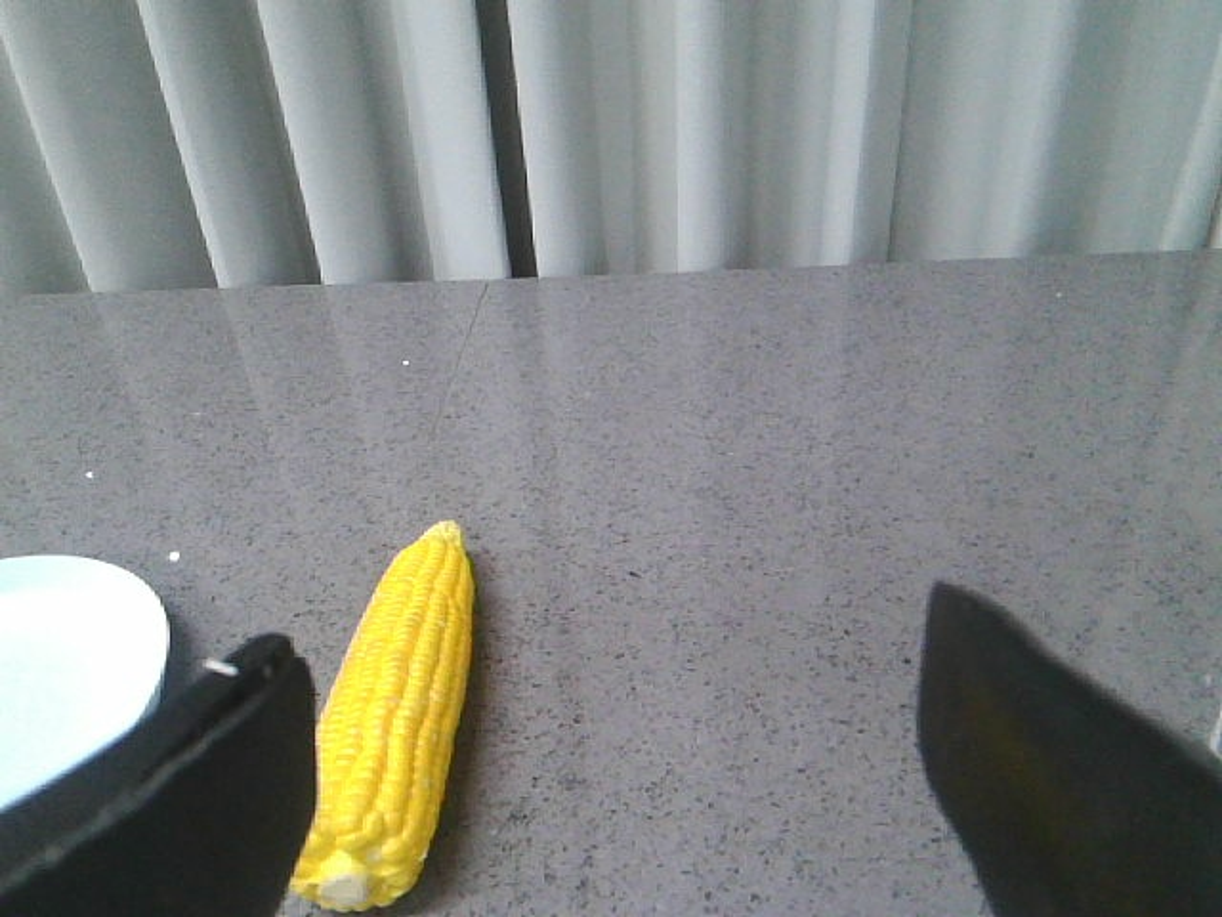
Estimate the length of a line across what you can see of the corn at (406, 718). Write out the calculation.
Real size: about 4.6 cm
Edge pixels: (328, 702), (457, 729)
Size in the image = sqrt((457 - 328)^2 + (729 - 702)^2) = 132 px
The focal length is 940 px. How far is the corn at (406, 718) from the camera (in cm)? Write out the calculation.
Depth = focal length * real size / size in the image = 940 * 4.6 / 132 = 32.8 cm
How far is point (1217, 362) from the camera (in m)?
0.574
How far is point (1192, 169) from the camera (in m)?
0.691
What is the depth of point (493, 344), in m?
0.655
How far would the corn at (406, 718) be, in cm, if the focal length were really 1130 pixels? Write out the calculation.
Depth = focal length * real size / size in the image = 1130 * 4.6 / 132 = 39.4 cm
